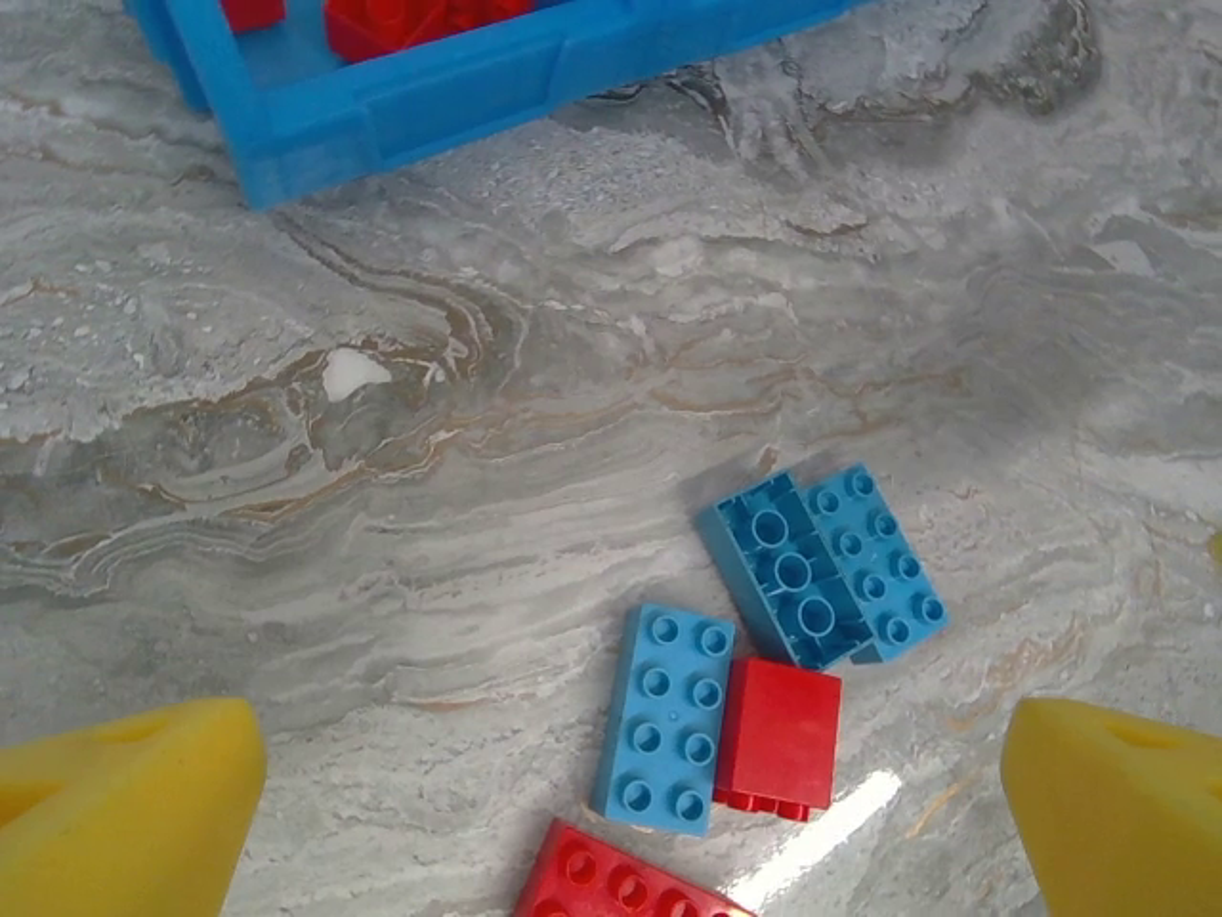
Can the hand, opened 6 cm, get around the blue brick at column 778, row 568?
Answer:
yes
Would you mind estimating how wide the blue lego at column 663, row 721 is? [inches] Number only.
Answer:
1.3
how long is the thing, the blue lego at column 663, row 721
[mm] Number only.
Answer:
63
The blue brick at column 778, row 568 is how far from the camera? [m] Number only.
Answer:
0.256
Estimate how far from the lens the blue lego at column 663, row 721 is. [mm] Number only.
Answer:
225
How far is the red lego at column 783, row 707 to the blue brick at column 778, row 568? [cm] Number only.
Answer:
5.0
